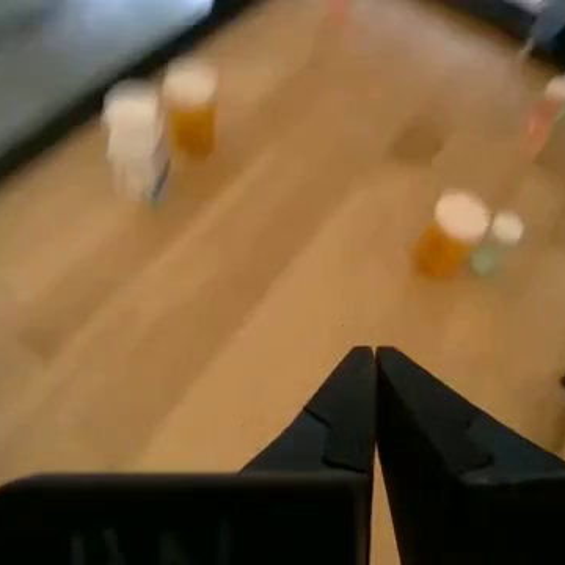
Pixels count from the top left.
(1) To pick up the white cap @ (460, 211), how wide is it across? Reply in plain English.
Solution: It measures about 4.6 centimetres.
